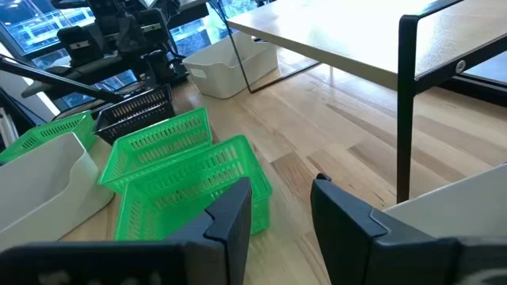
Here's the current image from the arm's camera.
Prompt: how far forward along the approach axis is the green basket at <168, 195> relative to the finger tips
A) 358 mm
B) 688 mm
C) 186 mm
Response: C

Prompt: Please report the left/right offset of the green basket at <168, 195> from the gripper.
A) left: 124 mm
B) right: 124 mm
Response: A

